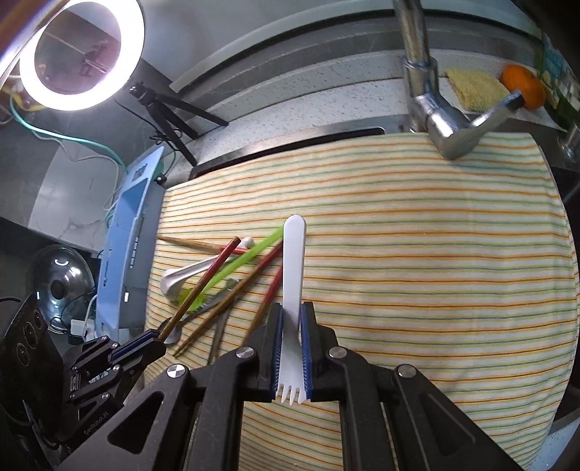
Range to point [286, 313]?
119 millimeters.

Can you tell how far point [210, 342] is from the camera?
216 millimeters.

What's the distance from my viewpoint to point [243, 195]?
246 millimeters.

